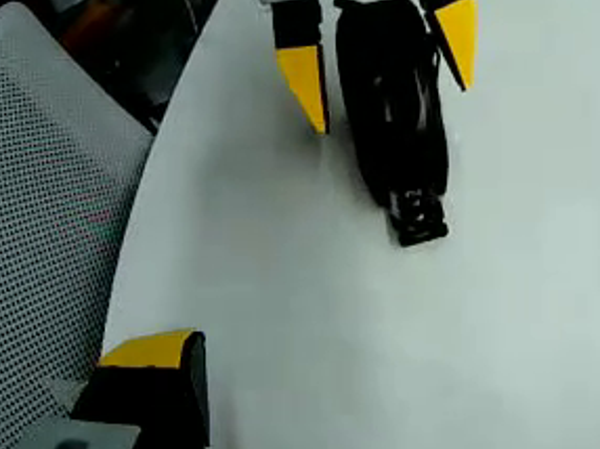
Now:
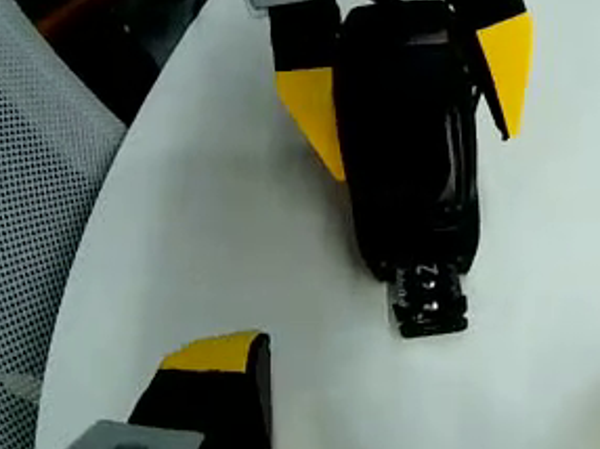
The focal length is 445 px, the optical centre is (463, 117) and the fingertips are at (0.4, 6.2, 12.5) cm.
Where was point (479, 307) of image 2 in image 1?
[456, 219]
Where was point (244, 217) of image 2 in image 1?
[266, 182]
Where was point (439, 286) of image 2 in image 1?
[423, 203]
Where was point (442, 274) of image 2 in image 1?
[425, 195]
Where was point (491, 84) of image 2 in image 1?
[448, 49]
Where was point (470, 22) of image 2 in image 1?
[430, 4]
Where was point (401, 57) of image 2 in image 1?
[382, 25]
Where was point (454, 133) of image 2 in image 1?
[426, 84]
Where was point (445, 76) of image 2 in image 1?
[415, 37]
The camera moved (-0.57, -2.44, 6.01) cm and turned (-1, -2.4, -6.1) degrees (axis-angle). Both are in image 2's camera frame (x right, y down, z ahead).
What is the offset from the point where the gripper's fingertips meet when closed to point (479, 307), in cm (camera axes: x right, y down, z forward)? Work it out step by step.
Same point in image 1: (456, 219)
Lens distortion: too large to triangulate
Depth ≈ 15.8 cm
Right of the camera ≈ 0.6 cm
Down from the camera ≈ 7.2 cm
Offset = (right, down, depth) - fingertips = (0.6, 7.2, 15.8) - (0.4, 6.2, 12.5) = (0.2, 1.0, 3.3) cm
Is that point where the fingertips would close? no
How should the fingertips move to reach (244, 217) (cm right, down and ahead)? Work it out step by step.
Same point in image 1: (266, 182)
Lens distortion: too large to triangulate
Depth ≈ 18.8 cm
Right of the camera ≈ -10.3 cm
Down from the camera ≈ 4.7 cm
Offset = (right, down, depth) - fingertips = (-10.3, 4.7, 18.8) - (0.4, 6.2, 12.5) = (-10.7, -1.5, 6.3) cm
Is that point where the fingertips would close? no
